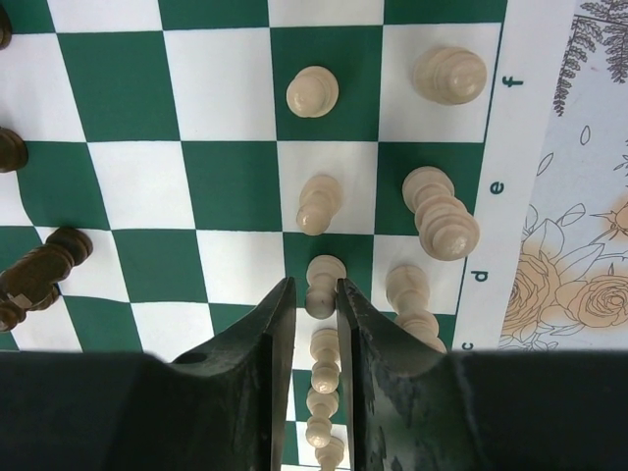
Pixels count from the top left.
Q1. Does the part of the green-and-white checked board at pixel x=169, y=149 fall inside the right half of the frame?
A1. no

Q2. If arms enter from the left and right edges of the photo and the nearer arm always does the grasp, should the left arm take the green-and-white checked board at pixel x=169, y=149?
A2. yes

